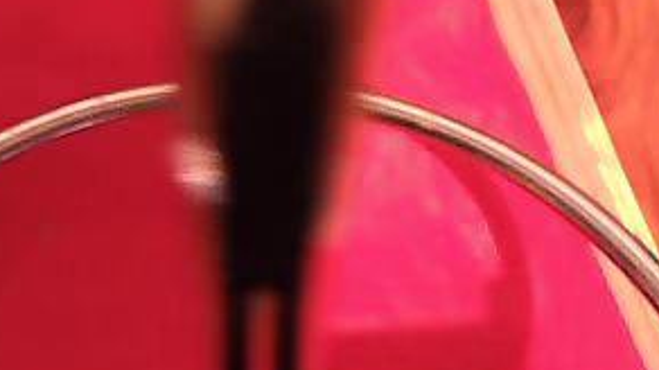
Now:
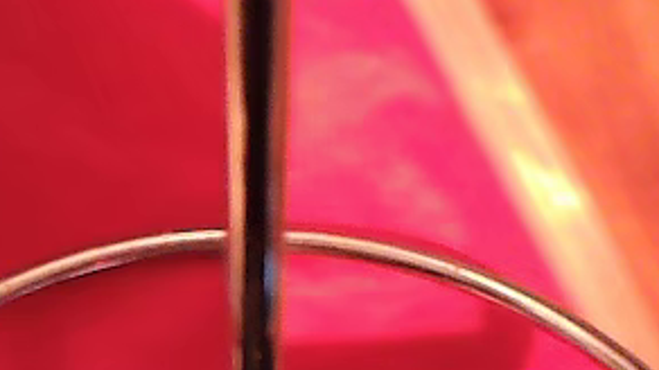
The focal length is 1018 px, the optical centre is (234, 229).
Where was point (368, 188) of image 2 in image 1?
[455, 244]
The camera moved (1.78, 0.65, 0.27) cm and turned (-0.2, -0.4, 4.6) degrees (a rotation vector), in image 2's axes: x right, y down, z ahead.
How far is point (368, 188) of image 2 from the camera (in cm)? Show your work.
Same point in image 1: (455, 244)
Lens distortion: small
Without the rotation = (455, 244) rotated by (0.2, 0.4, -4.6) degrees = (463, 222)
Shift in x = 463 - 368 = 95 px
Pixels from centre = 463 - 234 = 229 px
Depth = (focal length * move right - pixels from centre * move ahead) / shift = (1018 * 1.78 - 229 * 0.27) / 95 = (1812.04 - 61.83) / 95 = 1750.21 / 95 = 18.4 cm
